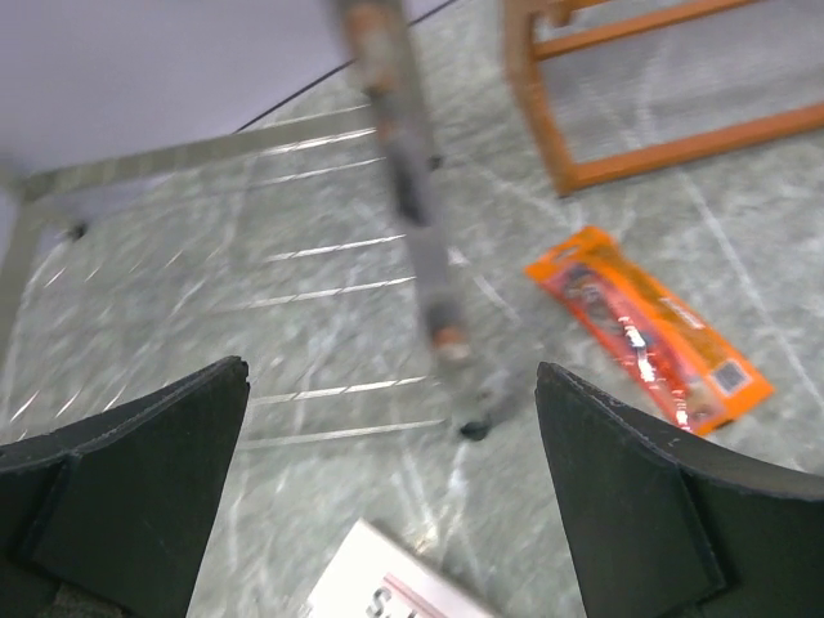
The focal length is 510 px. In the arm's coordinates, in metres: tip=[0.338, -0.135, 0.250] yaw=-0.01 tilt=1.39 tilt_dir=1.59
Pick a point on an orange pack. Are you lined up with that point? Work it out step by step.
Orange pack: at (697, 376)
Going straight down, the gripper lands at: (461, 498)
Gap right in the image: about 0.168 m
Gap up in the image: about 0.076 m
Image right, in the arm's axes = (cos(yaw), sin(yaw)) = (cos(-0.01), sin(-0.01)) = (1.000, -0.010)
Image up, in the arm's axes = (-sin(yaw), cos(yaw)) = (0.010, 1.000)
Move = gap right * image right + gap up * image up = 0.168 * (1.000, -0.010) + 0.076 * (0.010, 1.000) = (0.169, 0.074) m
New position = tip + move = (0.338, -0.135) + (0.169, 0.074) = (0.507, -0.061) m
Distance to move = sqrt(0.169^2 + 0.074^2) = 0.184 m
Lined up (within 0.02 m)? 0.184 >= 0.02, so no
